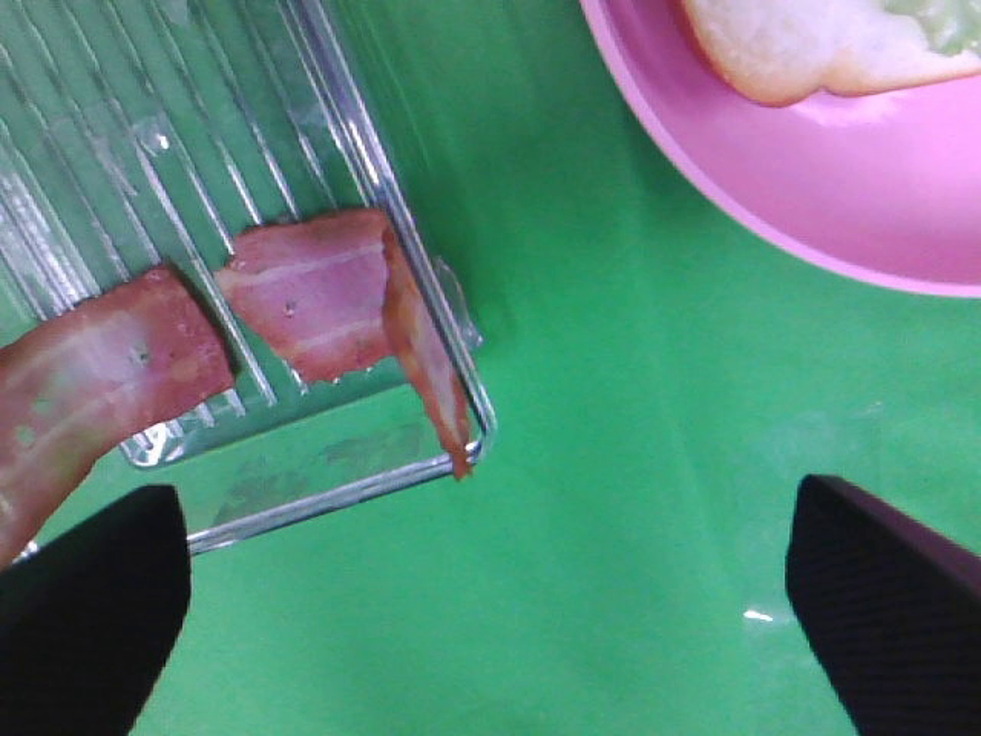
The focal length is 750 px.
For alignment with the plate near (863, 184), is a left correction of the hand required? (yes/no) no
In the wrist camera, up or down from the end effector centerline, how far is the plate near (863, 184)? Round it. 4 cm up
remaining TCP advance to the plate near (863, 184)? Round it. 10 cm
